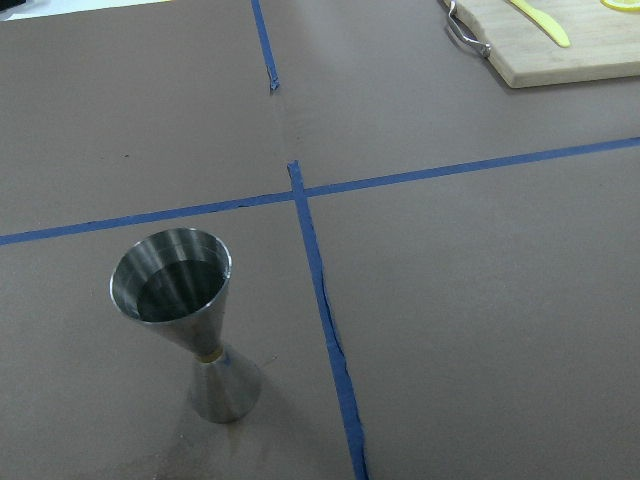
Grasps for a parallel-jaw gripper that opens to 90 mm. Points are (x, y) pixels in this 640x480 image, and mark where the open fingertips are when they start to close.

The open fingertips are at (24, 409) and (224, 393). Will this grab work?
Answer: No

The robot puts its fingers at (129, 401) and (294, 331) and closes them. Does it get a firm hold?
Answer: No

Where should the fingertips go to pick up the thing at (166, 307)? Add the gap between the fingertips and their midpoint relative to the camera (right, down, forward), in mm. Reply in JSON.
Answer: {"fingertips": [[110, 348], [260, 276]], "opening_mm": 71, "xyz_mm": [-59, 31, 210]}

